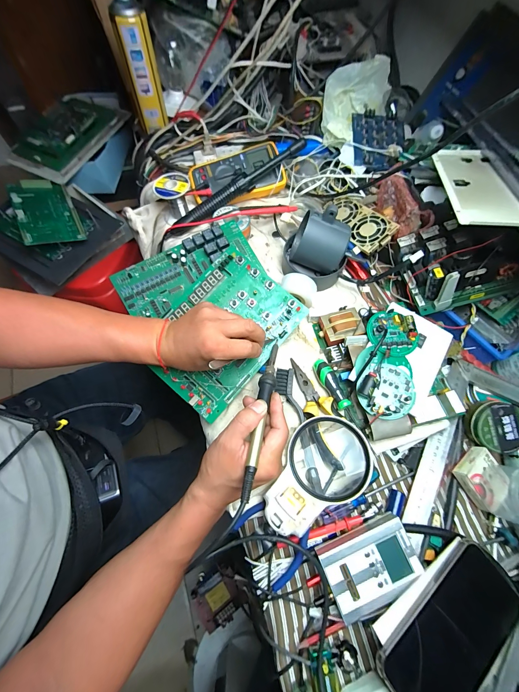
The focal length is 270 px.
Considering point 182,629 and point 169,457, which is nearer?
point 169,457

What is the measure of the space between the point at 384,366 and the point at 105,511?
1.377ft

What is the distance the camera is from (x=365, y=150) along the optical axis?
20.08 inches

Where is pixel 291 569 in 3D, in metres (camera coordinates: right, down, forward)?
(0.037, 0.256, 0.305)

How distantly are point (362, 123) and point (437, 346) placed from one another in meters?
0.461

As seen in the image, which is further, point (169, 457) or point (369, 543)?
point (169, 457)

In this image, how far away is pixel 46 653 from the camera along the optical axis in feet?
0.788

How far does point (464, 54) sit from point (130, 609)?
0.923 meters

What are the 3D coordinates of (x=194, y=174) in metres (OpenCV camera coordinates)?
(-0.123, -0.325, 0.510)

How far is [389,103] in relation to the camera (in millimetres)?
562

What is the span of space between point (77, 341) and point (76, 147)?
0.706 m

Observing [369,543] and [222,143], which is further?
[222,143]

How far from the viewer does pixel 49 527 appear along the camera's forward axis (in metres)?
0.293

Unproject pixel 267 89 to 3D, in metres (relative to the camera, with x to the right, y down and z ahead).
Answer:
(0.017, -0.593, 0.626)

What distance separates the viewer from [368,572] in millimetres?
292

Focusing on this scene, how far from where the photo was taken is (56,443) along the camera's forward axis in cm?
34.3

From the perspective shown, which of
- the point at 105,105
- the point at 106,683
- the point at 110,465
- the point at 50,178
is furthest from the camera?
the point at 105,105

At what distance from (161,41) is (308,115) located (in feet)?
1.174

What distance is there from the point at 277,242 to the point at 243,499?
0.435 m

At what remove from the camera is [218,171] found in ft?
1.671

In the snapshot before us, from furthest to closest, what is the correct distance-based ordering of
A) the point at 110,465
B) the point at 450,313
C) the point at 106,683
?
the point at 450,313 > the point at 110,465 > the point at 106,683

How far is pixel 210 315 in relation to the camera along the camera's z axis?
31.6 centimetres

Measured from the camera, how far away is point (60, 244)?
0.631m
